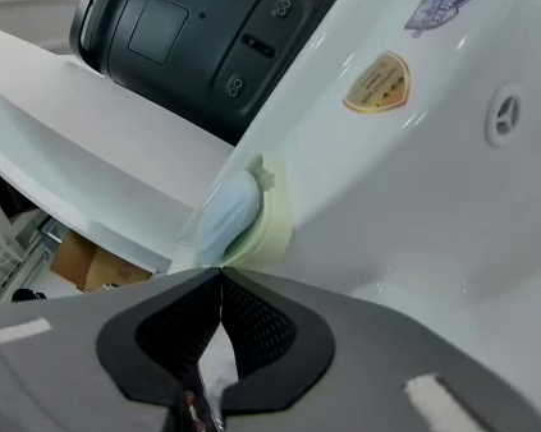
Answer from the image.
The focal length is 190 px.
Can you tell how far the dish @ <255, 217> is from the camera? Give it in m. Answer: The distance between the lens and the dish @ <255, 217> is 0.13 meters.
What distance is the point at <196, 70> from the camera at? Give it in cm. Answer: The range from the camera to the point at <196, 70> is 36 centimeters.
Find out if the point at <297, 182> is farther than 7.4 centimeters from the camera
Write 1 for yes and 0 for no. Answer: 1
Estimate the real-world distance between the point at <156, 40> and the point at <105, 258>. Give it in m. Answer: The distance of the point at <156, 40> from the point at <105, 258> is about 1.27 meters.
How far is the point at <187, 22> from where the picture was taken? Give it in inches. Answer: The point at <187, 22> lies at roughly 11 inches from the camera.
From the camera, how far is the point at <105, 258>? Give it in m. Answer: The point at <105, 258> has a depth from the camera of 0.97 meters.
